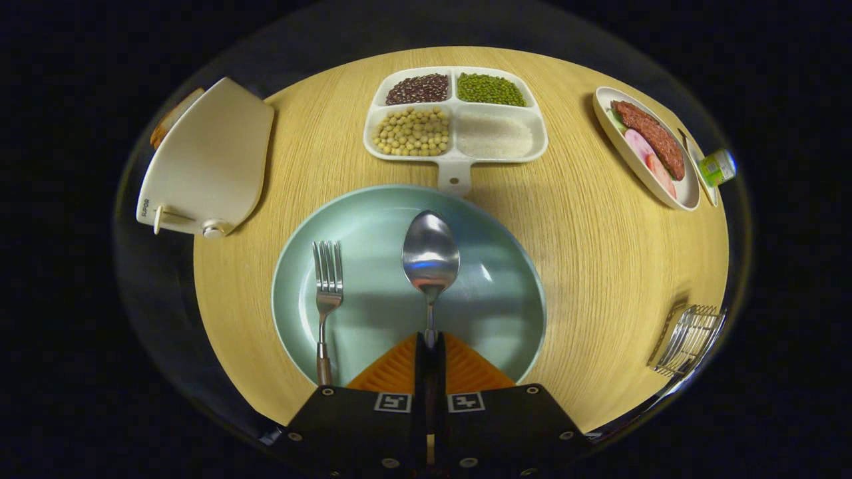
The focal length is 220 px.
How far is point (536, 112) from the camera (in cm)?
15.3
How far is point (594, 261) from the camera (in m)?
0.153
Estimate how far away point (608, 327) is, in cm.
14.5
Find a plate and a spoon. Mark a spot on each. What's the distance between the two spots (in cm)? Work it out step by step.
Plate: at (489, 308), depth ≈ 15.1 cm
Spoon: at (430, 250), depth ≈ 14.8 cm
Gap in the image plane ≈ 6.5 cm
Depth gap = 15.1 − 14.8 = 0.3 cm
Distance = √(gap in the image plane² + depth gap²) = √(6.5² + 0.3²) = 6.5 cm
